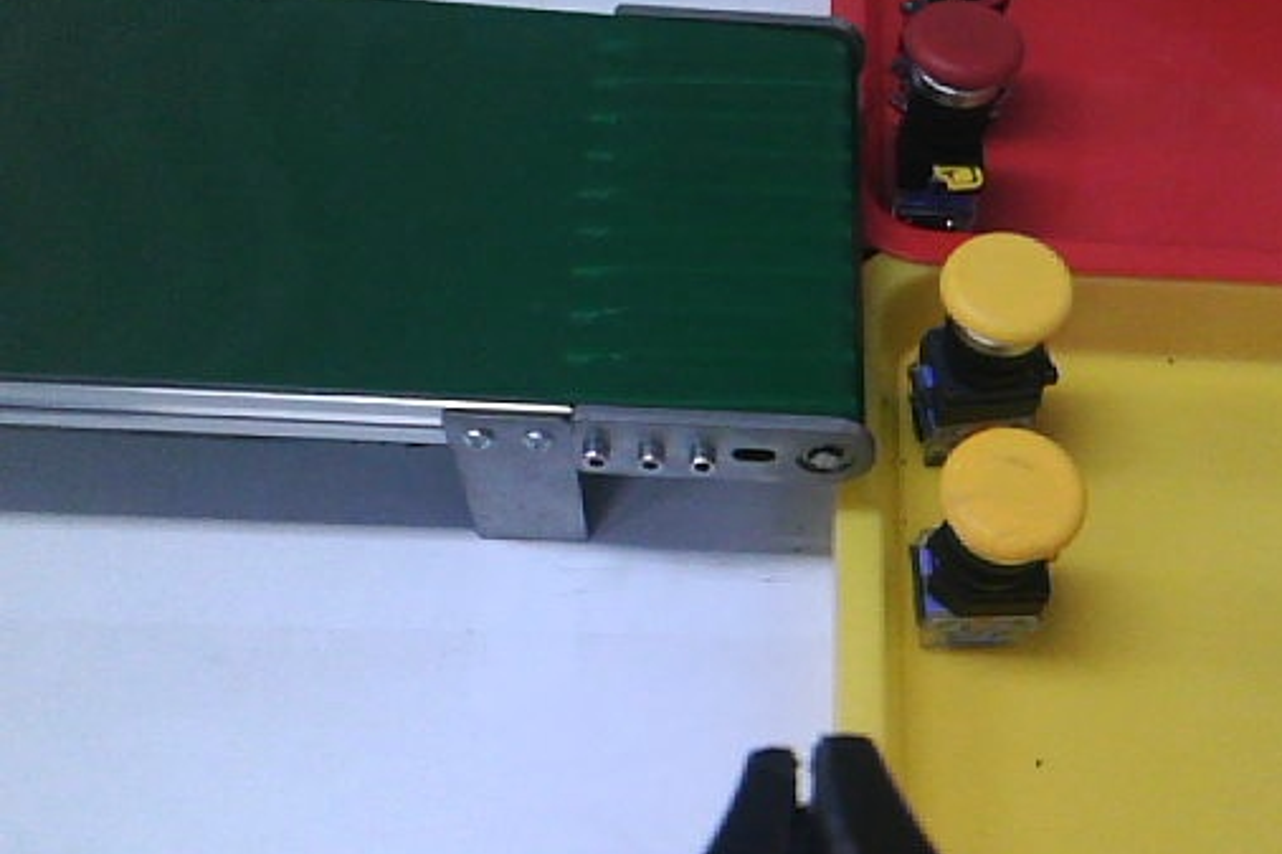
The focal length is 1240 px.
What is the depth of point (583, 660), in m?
0.368
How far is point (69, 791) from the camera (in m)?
0.339
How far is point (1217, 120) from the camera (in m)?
0.491
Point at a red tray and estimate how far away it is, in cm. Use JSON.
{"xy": [1252, 100], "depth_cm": 49.9}
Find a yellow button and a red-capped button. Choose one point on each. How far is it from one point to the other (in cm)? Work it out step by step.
Yellow button: at (1009, 490), depth ≈ 31.6 cm
Red-capped button: at (958, 41), depth ≈ 39.2 cm
Gap across the image ≈ 14.1 cm
Depth gap = 39.2 - 31.6 = 7.6 cm
Straight-line distance = √(gap across the image² + depth gap²) = √(14.1² + 7.6²) = 16.0 cm
